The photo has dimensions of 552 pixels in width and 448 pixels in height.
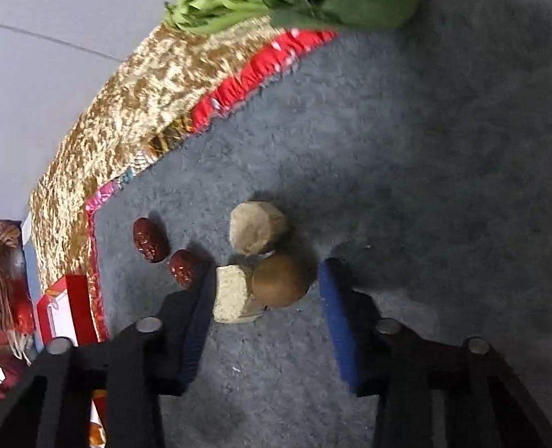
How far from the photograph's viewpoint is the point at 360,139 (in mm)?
111

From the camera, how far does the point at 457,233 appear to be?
0.094 m

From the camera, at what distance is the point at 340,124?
0.376 feet

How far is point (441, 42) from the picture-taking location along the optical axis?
3.33 inches

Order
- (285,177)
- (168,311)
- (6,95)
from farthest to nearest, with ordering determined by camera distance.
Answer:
(6,95)
(285,177)
(168,311)

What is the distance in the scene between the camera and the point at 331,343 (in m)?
0.128

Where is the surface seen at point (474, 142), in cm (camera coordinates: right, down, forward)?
(6.7, -2.5, 8.6)

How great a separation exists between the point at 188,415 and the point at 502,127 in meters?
0.240

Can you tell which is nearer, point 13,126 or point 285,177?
point 285,177

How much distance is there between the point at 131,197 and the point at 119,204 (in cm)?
1.9

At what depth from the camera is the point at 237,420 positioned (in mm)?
160

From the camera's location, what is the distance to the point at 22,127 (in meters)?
0.295

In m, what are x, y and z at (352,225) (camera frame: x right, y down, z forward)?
(0.029, 0.001, 0.118)

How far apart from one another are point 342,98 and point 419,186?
45mm

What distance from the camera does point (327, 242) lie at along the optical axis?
0.412 ft

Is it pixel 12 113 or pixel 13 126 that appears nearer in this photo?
pixel 12 113

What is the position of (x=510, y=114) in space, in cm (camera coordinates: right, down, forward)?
(7.8, -3.3, 7.6)

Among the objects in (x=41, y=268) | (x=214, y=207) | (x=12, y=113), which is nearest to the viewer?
(x=214, y=207)

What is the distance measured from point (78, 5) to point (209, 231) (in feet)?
0.726

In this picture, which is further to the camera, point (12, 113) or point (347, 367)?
point (12, 113)

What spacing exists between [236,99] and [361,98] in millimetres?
65

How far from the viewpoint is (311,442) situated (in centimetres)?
12.9

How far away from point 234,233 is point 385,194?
68mm
